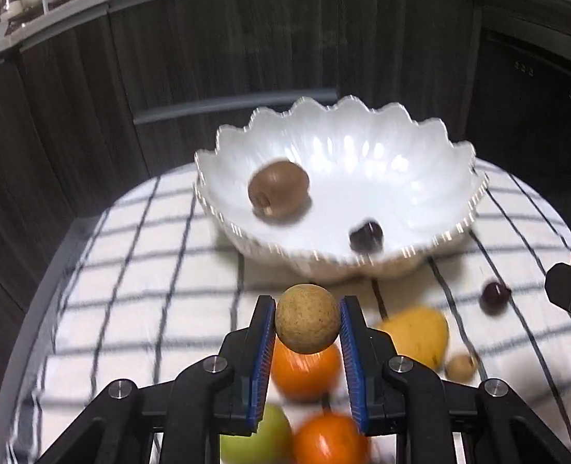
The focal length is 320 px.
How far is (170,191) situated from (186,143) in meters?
0.55

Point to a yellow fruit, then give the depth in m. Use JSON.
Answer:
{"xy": [417, 333], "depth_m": 0.189}

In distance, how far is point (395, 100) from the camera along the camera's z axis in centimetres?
81.4

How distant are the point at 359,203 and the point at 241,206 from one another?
0.13 m

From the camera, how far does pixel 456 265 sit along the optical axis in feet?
0.88

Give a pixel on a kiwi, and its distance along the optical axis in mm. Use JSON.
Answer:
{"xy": [278, 189], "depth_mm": 297}

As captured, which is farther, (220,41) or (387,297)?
(220,41)

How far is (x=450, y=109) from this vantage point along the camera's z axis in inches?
32.43

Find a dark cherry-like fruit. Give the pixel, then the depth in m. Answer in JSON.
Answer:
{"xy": [366, 236], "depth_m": 0.267}

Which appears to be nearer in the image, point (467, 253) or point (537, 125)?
point (467, 253)

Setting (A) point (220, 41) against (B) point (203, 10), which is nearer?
(B) point (203, 10)

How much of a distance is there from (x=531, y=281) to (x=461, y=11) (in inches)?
31.12

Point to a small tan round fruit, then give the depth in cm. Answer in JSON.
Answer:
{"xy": [307, 318], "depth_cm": 10.8}

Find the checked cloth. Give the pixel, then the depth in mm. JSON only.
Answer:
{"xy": [156, 287], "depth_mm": 278}

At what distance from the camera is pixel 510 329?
0.21 metres

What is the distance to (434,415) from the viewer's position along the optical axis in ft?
0.17

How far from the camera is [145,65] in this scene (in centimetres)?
71.2

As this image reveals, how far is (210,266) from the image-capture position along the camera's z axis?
0.29 metres

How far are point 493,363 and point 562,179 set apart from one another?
53.6cm

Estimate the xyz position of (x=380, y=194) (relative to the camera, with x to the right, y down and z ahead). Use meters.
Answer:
(0.106, -0.042, 0.346)

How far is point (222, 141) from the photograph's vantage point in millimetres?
348

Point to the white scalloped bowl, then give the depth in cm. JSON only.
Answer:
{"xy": [414, 162], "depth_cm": 35.2}

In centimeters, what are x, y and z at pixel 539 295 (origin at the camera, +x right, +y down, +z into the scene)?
(23.7, 6.2, 22.5)
